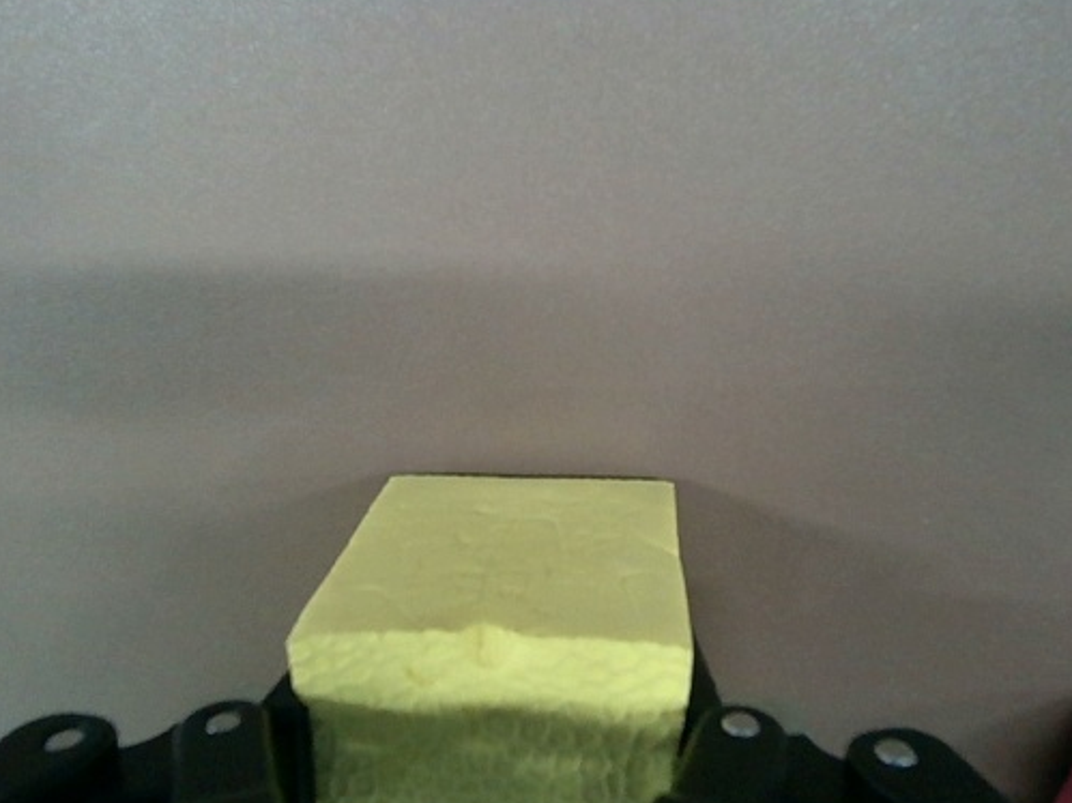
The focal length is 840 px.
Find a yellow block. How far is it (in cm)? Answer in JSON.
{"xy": [488, 651], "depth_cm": 11.3}
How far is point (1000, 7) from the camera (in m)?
0.149
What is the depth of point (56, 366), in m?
0.178
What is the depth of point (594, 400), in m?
0.171
